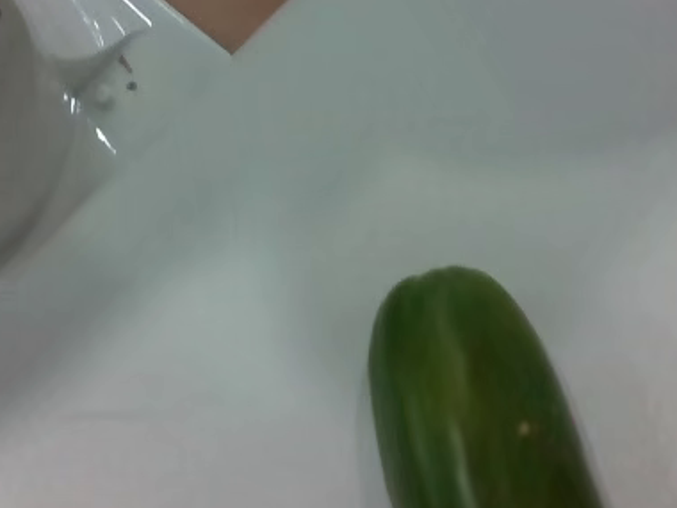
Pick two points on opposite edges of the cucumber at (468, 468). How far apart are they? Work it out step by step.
Real span ≈ 4.1 cm
Endpoints: (389, 495), (575, 433)
Span in the image = √((575 − 389)² + (495 − 433)²) = 196 px
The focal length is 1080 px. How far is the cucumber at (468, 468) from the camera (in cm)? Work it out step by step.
Distance = focal length × real span / span in the image = 1080 × 4.1 / 196 = 22.6 cm
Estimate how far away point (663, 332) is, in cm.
27.0
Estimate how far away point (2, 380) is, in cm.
26.4
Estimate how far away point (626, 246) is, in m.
0.275
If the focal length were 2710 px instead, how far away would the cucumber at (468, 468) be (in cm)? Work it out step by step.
Distance = focal length × real span / span in the image = 2710 × 4.1 / 196 = 56.7 cm
